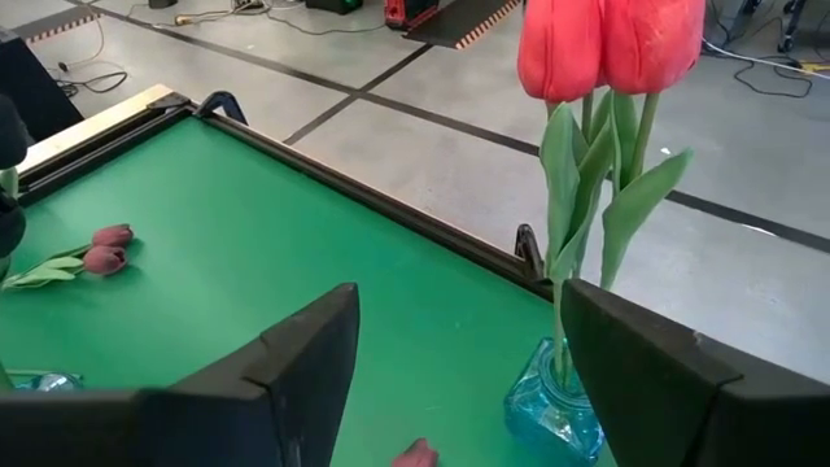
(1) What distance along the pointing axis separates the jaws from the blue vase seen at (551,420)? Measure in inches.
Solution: Roughly 4.6in.
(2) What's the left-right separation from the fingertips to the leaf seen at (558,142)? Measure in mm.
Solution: Right 49mm.
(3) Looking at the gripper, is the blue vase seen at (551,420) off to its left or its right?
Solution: Right.
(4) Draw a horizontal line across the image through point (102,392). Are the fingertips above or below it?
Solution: Above.
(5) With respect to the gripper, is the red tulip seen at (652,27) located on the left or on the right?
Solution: Right.
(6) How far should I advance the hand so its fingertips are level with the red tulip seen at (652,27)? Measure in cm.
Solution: Roughly 5.7cm.
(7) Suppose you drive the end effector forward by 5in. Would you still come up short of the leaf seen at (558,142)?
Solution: Nope.
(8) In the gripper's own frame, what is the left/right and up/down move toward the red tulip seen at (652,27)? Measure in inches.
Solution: Right 2.7in, up 2.8in.
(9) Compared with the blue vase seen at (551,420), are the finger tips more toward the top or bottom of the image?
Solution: Top.
